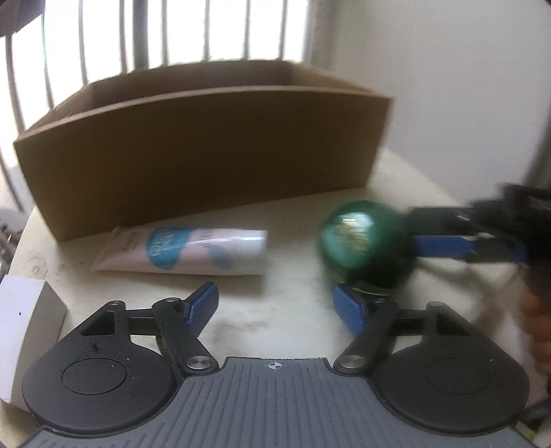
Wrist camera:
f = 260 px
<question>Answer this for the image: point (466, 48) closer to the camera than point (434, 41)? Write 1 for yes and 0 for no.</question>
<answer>1</answer>
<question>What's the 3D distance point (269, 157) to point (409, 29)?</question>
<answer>In the real scene, point (269, 157) and point (409, 29) are separated by 0.673m, point to point.</answer>
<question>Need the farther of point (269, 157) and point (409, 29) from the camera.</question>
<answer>Measured from the camera, the farther of point (269, 157) and point (409, 29) is point (409, 29).</answer>
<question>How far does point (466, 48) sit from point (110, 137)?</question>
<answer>Point (110, 137) and point (466, 48) sit about 0.687m from each other.</answer>
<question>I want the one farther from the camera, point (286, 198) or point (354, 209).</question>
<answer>Of point (286, 198) and point (354, 209), the one with the larger depth is point (286, 198).</answer>
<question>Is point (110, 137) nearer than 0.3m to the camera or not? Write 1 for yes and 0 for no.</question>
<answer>1</answer>
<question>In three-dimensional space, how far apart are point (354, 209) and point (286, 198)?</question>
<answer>Between point (354, 209) and point (286, 198), the distance is 0.112m.</answer>
